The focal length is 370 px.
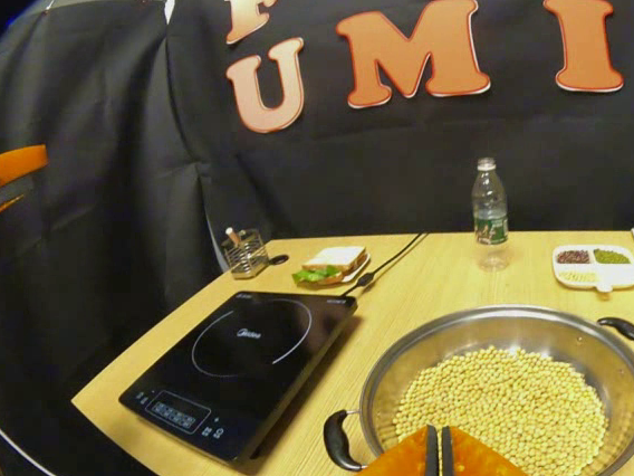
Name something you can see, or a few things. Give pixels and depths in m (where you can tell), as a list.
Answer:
- water bottle [488, 205]
- small rack [245, 253]: 0.776 m
- divided dish [597, 266]: 0.449 m
- sandwich [328, 264]: 0.671 m
- pot [613, 354]: 0.221 m
- induction cooktop [239, 367]: 0.412 m

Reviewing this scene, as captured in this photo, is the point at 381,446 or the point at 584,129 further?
the point at 584,129

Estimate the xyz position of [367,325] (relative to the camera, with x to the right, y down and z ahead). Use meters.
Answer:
(0.072, 0.147, 0.512)

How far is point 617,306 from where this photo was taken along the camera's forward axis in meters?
0.361

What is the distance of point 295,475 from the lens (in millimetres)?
285

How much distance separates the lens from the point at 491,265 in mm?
571

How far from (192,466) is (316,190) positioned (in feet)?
2.567

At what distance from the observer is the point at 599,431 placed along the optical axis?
0.191 m

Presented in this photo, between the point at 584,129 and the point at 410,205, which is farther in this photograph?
the point at 410,205

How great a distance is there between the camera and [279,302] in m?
0.541

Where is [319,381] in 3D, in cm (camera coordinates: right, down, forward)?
(-0.6, 20.0, 41.7)

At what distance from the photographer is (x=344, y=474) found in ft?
0.895

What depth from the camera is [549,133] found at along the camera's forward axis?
2.004 feet

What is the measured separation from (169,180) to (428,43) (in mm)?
829

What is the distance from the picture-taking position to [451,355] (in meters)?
0.367

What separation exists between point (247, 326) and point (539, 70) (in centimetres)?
76.7

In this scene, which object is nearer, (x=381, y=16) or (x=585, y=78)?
(x=585, y=78)

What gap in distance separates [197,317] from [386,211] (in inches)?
20.92
